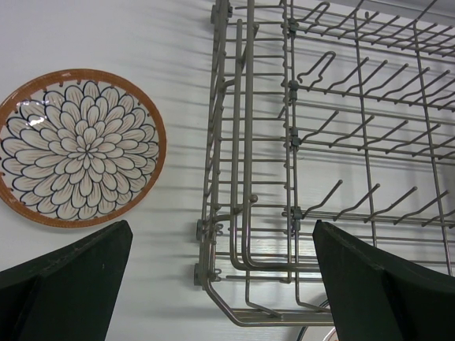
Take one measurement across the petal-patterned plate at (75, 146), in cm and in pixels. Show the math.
Actual size: about 20.5 cm
Edge pixels: (74, 69), (74, 227)
Size in the image = 227 - 69 = 158 px
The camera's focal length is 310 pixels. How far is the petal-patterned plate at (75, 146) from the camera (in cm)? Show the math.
Distance from the camera = focal length * actual size / size in the image = 310 * 20.5 / 158 = 40.2 cm
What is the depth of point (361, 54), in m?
0.501
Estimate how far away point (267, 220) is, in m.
0.410
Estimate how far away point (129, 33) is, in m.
0.455
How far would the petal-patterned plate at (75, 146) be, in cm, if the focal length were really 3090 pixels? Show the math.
Distance from the camera = focal length * actual size / size in the image = 3090 * 20.5 / 158 = 400.9 cm
